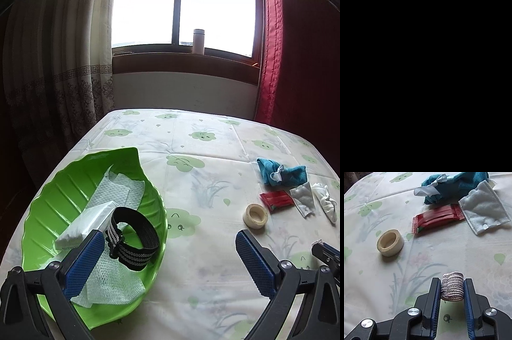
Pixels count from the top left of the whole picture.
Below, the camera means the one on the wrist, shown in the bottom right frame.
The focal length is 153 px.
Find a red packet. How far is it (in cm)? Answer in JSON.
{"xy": [437, 221], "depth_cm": 19.0}
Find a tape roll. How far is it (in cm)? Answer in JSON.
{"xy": [389, 242], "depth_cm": 19.6}
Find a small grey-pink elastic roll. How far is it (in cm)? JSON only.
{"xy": [453, 289], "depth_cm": 11.4}
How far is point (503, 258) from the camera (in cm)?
14.4
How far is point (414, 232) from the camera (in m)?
0.196
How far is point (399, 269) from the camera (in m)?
0.167
